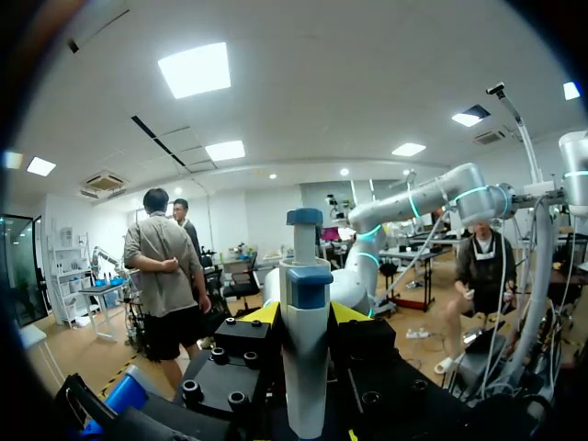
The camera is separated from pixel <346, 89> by 1.76 m.
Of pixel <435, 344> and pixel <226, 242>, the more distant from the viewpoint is pixel <226, 242>.
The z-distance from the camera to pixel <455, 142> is 3.02 m.
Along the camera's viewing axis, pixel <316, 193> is 5.44 m out.
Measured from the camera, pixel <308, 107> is 2.10 m away.
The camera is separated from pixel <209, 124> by 2.02 m.
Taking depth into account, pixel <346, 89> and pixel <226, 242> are 4.48 m apart.
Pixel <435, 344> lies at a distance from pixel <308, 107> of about 2.94 m.
